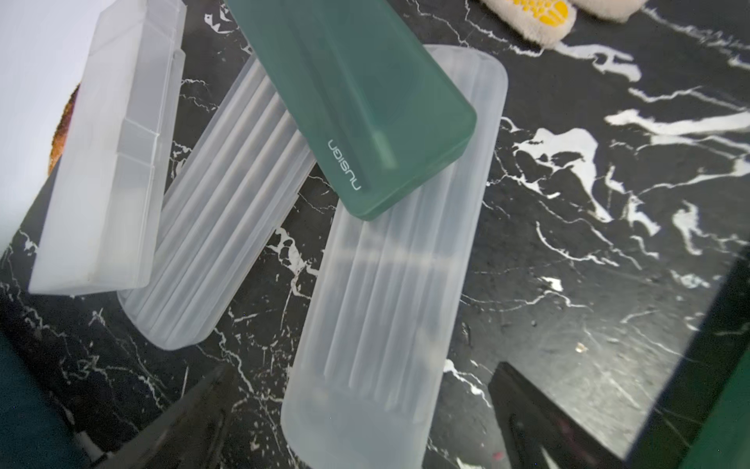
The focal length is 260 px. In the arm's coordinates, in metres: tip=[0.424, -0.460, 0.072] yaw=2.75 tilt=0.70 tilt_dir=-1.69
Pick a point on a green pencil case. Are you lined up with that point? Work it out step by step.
Green pencil case: at (356, 102)
Spot straight below the gripper: (388, 345)
Gap right in the picture ≈ -0.005 m
Gap up in the picture ≈ 0.109 m
Picture right, in the arm's axes = (cos(yaw), sin(yaw)) = (cos(2.75), sin(2.75)) = (-0.924, 0.382)
Picture up, in the arm's axes = (-sin(yaw), cos(yaw)) = (-0.382, -0.924)
Move = gap right · picture right + gap up · picture up = -0.005 · (-0.924, 0.382) + 0.109 · (-0.382, -0.924) = (-0.037, -0.103) m
Target = tip + move = (0.424, -0.460) + (-0.037, -0.103) = (0.387, -0.563) m
Length of the move = √((-0.037)² + (-0.103)²) = 0.109 m
Lined up (within 0.02 m)? 0.109 ≥ 0.02, so no
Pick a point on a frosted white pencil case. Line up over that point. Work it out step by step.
Frosted white pencil case: at (386, 317)
Spot straight below the gripper: (388, 345)
Gap right in the picture ≈ 0.000 m
Gap up in the picture ≈ 0.014 m
Picture right, in the arm's axes = (cos(yaw), sin(yaw)) = (cos(2.75), sin(2.75)) = (-0.924, 0.382)
Picture up, in the arm's axes = (-sin(yaw), cos(yaw)) = (-0.382, -0.924)
Move = gap right · picture right + gap up · picture up = 0.000 · (-0.924, 0.382) + 0.014 · (-0.382, -0.924) = (-0.005, -0.013) m
Target = tip + move = (0.424, -0.460) + (-0.005, -0.013) = (0.419, -0.473) m
Length of the move = √((-0.005)² + (-0.013)²) = 0.014 m
Lined up to begin with (within 0.02 m)? 0.014 < 0.02, so yes
